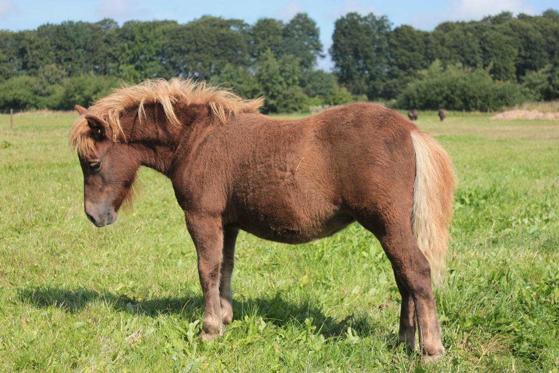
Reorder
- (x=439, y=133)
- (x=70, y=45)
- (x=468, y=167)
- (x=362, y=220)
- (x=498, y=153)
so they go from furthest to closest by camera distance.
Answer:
(x=70, y=45), (x=439, y=133), (x=498, y=153), (x=468, y=167), (x=362, y=220)

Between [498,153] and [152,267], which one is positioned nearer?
[152,267]

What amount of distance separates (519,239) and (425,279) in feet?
12.6

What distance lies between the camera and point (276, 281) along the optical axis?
5.42 metres

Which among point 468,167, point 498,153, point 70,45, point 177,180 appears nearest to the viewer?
point 177,180

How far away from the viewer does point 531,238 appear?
6.45m

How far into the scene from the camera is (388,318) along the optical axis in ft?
14.5

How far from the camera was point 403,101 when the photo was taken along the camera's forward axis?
72.4 m

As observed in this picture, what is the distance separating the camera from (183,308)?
4582 mm

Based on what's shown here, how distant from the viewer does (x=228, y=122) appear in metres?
4.19

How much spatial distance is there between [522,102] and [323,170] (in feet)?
236

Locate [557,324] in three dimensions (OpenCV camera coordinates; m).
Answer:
(2.46, 1.22, 4.02)

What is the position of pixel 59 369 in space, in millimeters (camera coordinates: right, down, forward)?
(-1647, 1365, 3398)

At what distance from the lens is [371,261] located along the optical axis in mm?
5973

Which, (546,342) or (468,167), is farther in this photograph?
(468,167)

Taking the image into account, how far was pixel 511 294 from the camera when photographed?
4492 millimetres

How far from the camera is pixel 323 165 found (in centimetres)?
354

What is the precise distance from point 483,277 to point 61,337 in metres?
4.28

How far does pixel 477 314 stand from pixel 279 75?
68.0 m

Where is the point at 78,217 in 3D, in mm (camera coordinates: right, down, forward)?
(-3479, 541, 7859)

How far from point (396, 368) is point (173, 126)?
286cm

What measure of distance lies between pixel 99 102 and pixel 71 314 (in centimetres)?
209

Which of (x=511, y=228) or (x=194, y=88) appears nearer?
(x=194, y=88)
